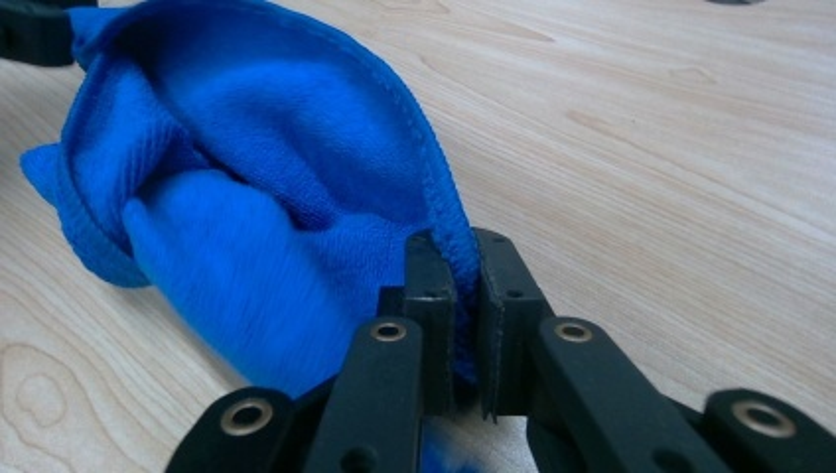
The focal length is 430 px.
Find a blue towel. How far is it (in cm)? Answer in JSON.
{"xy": [241, 178], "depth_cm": 16.7}
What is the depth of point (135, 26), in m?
0.166
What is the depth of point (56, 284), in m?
0.177
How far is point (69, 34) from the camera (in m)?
0.175
